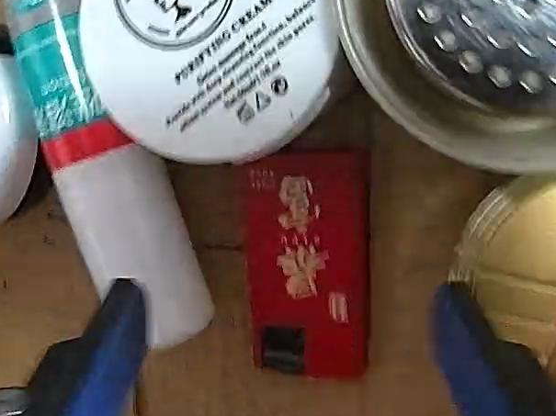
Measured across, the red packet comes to 3.4 cm.
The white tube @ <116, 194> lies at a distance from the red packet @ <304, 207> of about 5.2 cm.
